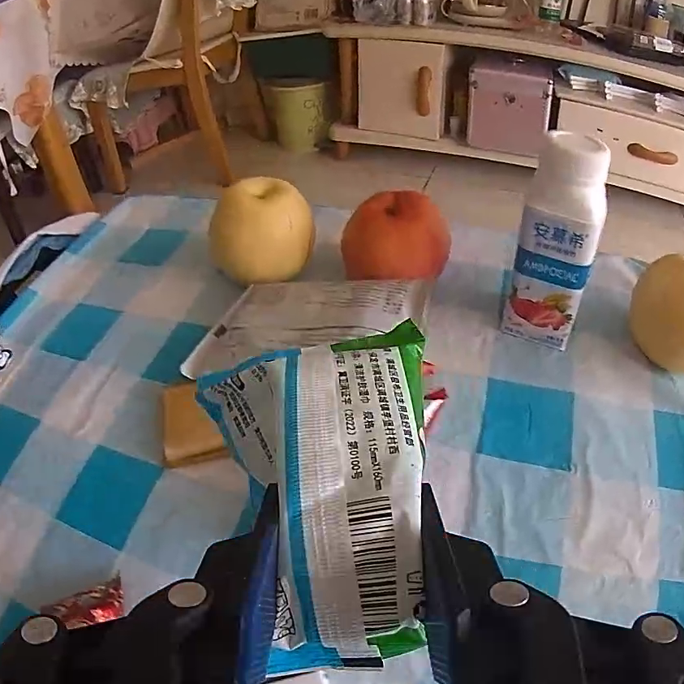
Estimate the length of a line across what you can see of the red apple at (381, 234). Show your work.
Actual span ≈ 7.2 cm
Edges: (342, 235), (449, 233)
Apparent span = √((449 − 342)² + (235 − 233)²) = 107 px
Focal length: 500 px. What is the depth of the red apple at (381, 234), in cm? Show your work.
Depth = focal length × actual span / apparent span = 500 × 7.2 / 107 = 33.6 cm
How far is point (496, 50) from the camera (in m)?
1.114
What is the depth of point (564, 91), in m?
1.047
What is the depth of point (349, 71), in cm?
122.9
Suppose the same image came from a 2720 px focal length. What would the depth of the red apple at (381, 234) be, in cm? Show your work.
Depth = focal length × actual span / apparent span = 2720 × 7.2 / 107 = 183.0 cm
